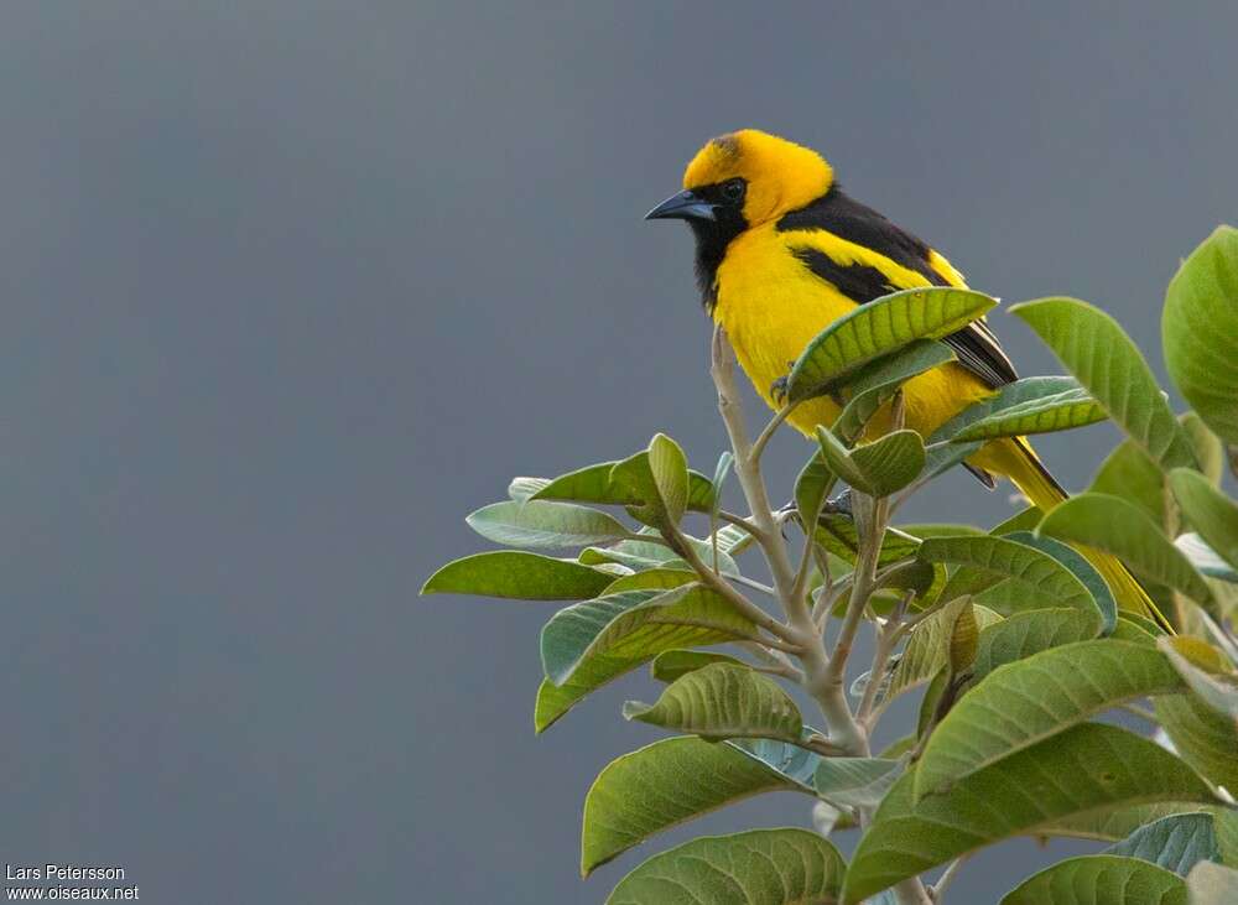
- the bird seen at column 823, row 277 real width: 6cm
- depth to the bird seen at column 823, row 277: 66cm
